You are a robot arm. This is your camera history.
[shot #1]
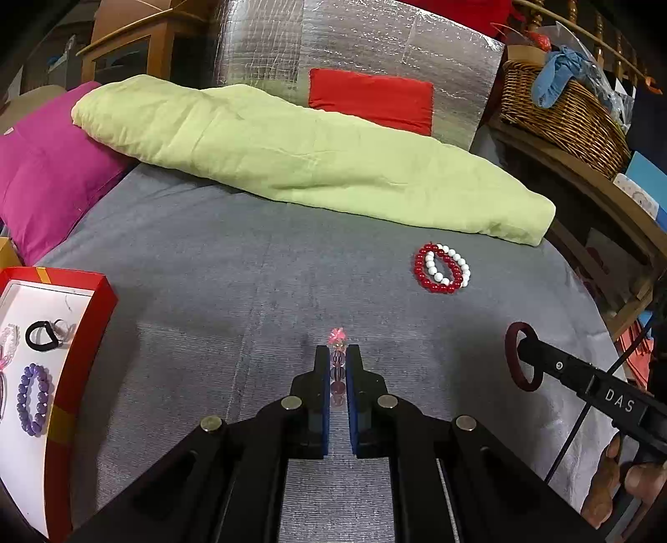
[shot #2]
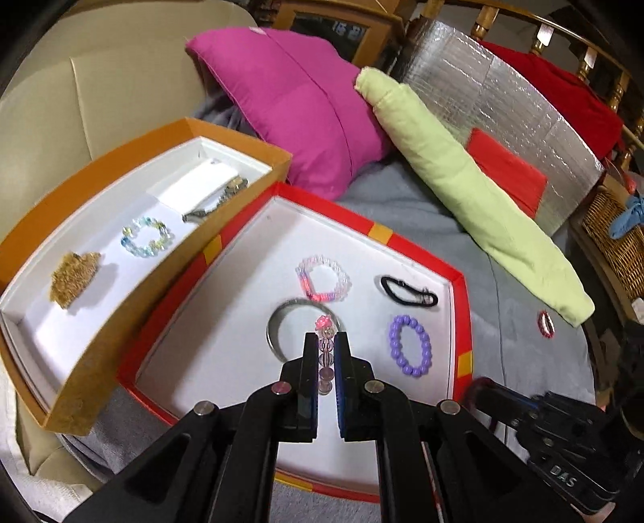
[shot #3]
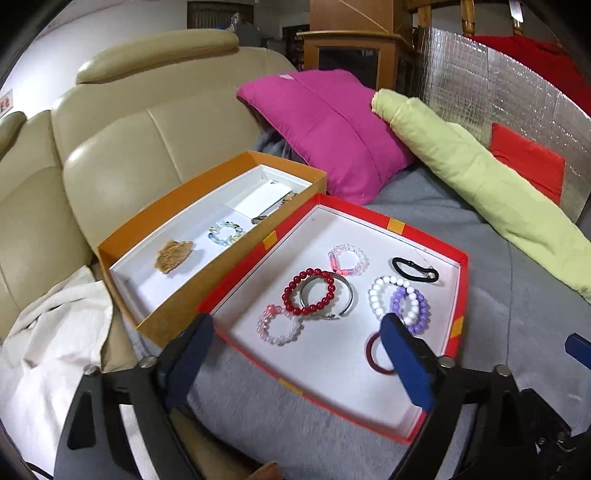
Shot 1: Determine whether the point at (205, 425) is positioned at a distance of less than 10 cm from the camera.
yes
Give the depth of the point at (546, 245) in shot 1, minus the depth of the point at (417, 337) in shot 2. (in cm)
18.5 cm
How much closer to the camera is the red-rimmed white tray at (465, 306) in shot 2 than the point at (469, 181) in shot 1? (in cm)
10.8 cm
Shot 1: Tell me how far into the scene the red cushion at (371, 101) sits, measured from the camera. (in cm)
63.1 cm
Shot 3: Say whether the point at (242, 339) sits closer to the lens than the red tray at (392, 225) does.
yes
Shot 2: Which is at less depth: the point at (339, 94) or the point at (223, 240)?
the point at (223, 240)
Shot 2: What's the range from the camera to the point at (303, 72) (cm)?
28.6 cm
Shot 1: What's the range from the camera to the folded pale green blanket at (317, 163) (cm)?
29.5 cm
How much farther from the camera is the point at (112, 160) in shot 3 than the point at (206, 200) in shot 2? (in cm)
4.2 cm
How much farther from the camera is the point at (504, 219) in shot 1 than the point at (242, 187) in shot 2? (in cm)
6.4 cm
